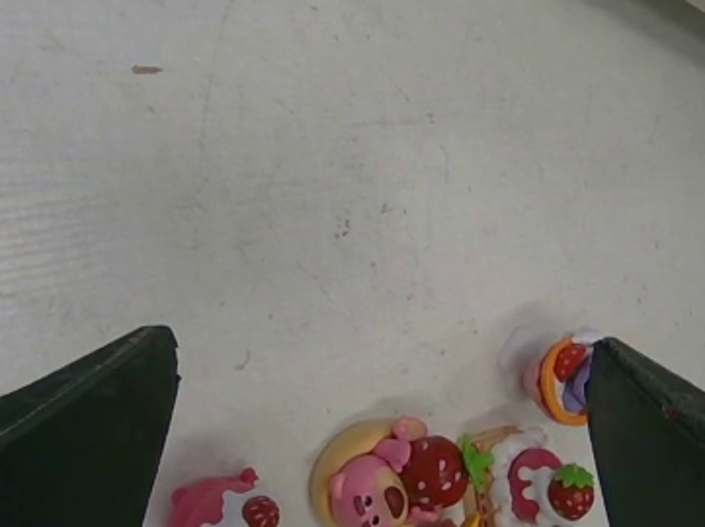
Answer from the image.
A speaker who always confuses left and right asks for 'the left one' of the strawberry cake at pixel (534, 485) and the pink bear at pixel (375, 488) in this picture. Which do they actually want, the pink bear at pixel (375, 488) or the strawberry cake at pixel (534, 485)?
The strawberry cake

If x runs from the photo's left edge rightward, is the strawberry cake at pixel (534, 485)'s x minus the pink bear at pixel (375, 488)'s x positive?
Yes

